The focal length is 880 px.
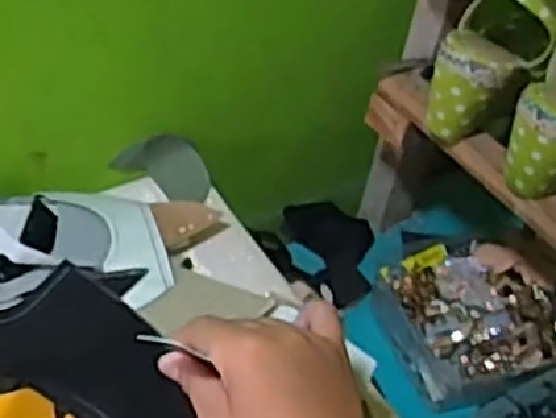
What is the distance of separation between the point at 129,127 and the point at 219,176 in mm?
167

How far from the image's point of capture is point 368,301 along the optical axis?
3.089ft

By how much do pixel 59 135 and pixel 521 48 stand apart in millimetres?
428

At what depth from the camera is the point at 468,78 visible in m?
0.708

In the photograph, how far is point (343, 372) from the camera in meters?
0.457

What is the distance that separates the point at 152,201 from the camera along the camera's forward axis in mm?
802

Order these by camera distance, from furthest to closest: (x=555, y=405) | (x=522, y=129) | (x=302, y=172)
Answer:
(x=302, y=172) > (x=555, y=405) > (x=522, y=129)

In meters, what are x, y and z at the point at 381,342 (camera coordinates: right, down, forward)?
(0.104, 0.135, 0.922)

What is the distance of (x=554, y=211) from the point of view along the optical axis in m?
0.731

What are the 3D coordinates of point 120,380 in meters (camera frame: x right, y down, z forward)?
(-0.084, 0.091, 0.473)

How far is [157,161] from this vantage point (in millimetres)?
849

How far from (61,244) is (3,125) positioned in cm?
11.1

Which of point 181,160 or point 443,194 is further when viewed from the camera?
point 443,194

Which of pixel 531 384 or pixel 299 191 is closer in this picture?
pixel 531 384

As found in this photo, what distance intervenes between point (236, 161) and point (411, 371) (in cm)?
27.6

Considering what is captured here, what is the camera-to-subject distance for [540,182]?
0.715m

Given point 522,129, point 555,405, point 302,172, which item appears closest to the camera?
point 522,129

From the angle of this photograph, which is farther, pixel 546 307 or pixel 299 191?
pixel 299 191

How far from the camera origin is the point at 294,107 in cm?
92.6

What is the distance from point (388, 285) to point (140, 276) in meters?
0.294

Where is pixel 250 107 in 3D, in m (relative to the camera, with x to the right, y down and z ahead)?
(-0.027, -0.103, 0.893)

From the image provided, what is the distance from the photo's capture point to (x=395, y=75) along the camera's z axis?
825 mm

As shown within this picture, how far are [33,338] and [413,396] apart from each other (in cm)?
51.7
